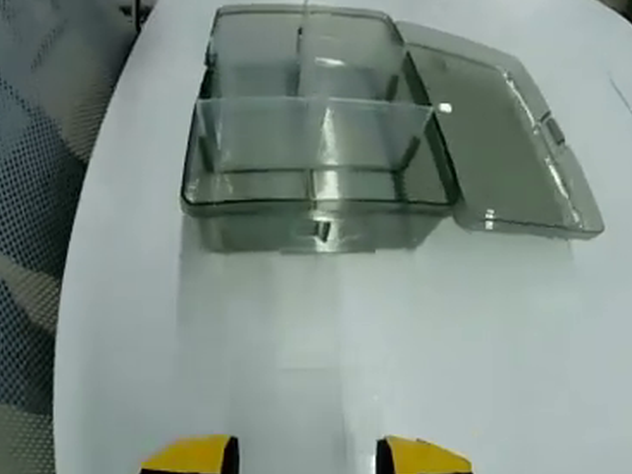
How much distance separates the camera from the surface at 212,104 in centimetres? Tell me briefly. It's roughly 15.3 centimeters from the lens.
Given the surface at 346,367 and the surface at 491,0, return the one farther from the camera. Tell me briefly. The farther one is the surface at 491,0.
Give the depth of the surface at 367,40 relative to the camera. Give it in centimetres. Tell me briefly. It's about 23.0 centimeters away.
